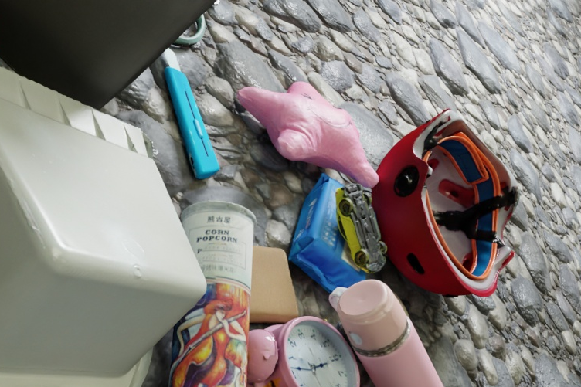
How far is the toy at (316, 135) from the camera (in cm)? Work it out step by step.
Opposite edges: (244, 87), (376, 184)
Actual size ≈ 20.6 cm
Size in pixels = √((376 - 244)² + (184 - 87)²) = 164 px
Focal length ≈ 710 px
Distance = focal length × actual size / size in pixels = 710 × 20.6 / 164 = 89.2 cm
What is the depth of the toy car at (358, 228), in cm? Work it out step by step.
Opposite edges: (346, 184), (373, 273)
Actual size ≈ 10.6 cm
Size in pixels = √((373 - 346)² + (273 - 184)²) = 93 px
Distance = focal length × actual size / size in pixels = 710 × 10.6 / 93 = 80.9 cm
